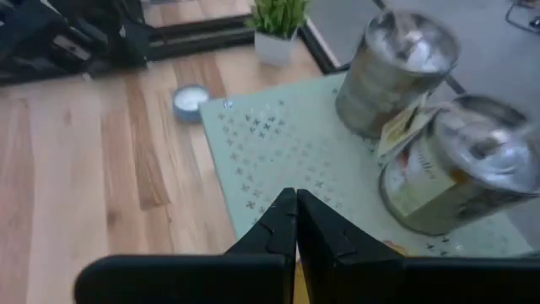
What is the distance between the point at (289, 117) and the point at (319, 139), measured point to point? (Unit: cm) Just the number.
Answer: 3.7
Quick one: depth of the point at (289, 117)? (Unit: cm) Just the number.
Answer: 27.8
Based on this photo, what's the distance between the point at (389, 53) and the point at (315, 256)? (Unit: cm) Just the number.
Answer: 19.5
